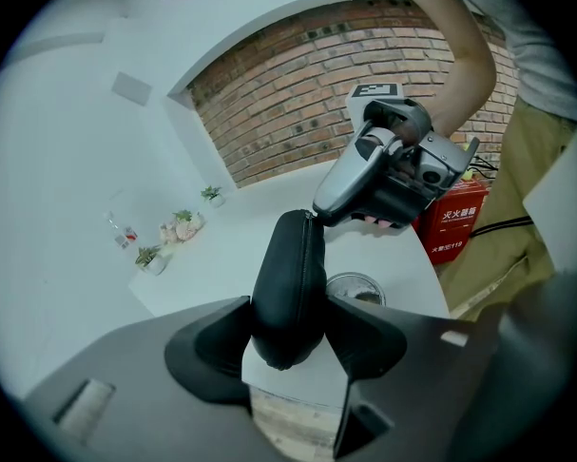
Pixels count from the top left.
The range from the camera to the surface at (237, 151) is 73.0 cm.
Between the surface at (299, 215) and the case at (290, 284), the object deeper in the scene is the surface at (299, 215).
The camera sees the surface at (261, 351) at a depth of 9.3 cm.
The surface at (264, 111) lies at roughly 56.5 cm from the camera.
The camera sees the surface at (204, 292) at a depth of 20.6 cm.
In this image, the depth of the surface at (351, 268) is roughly 15.0 cm.
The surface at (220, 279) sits 21.8 cm from the camera.
